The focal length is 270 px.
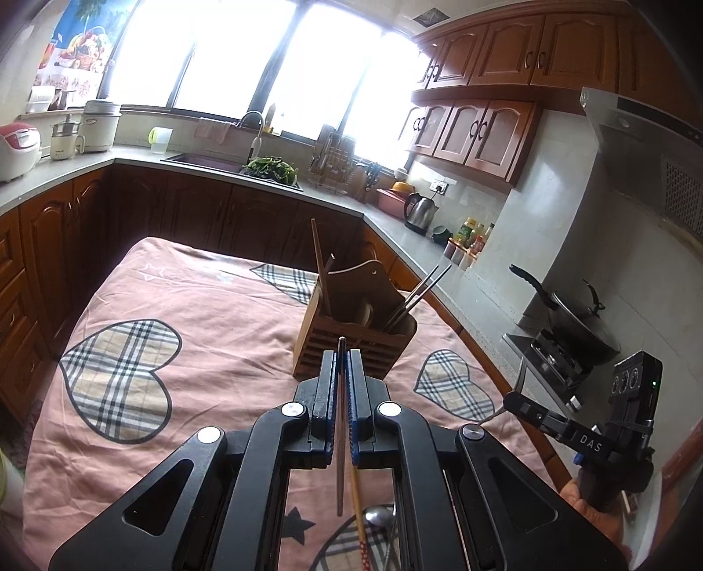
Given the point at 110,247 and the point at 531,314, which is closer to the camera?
the point at 531,314

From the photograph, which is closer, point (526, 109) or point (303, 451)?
point (303, 451)

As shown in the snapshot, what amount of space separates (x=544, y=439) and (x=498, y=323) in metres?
0.429

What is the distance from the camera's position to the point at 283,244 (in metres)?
1.445

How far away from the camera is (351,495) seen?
245 mm

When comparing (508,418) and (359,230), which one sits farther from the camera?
(359,230)

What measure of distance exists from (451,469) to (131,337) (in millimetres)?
409

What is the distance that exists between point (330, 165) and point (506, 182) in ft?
3.563

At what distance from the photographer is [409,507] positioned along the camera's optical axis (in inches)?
1.81

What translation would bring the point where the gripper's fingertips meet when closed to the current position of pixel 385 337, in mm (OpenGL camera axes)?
(66, -34, -236)

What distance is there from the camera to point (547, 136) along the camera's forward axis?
2.392 ft

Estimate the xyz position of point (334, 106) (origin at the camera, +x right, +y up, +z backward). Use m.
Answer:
(-0.029, 1.386, -1.731)

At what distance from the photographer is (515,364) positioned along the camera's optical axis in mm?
554

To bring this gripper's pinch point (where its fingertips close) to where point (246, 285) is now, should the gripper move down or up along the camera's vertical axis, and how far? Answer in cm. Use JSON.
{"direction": "up", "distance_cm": 4.0}

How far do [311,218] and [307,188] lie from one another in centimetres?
27.7

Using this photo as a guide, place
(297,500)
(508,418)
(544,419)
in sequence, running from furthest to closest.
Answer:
(508,418) > (297,500) > (544,419)

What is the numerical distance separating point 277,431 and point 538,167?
47.82 inches

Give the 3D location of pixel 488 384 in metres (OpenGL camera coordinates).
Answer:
(0.345, -0.221, -0.527)

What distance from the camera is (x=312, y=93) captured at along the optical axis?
1644 mm

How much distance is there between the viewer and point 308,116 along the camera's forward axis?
5.666 ft

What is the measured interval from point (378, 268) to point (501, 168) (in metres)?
0.957

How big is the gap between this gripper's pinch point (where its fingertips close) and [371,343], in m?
0.248

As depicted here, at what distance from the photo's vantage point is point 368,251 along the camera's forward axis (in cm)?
132.5

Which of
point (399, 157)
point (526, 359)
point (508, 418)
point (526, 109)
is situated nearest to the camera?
point (508, 418)

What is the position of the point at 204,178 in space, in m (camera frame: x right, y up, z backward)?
(-0.656, 0.538, -1.133)

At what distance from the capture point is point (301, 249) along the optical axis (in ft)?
4.874

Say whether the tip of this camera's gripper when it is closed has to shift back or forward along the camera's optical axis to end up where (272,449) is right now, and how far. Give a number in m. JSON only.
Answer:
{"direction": "back", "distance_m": 0.068}
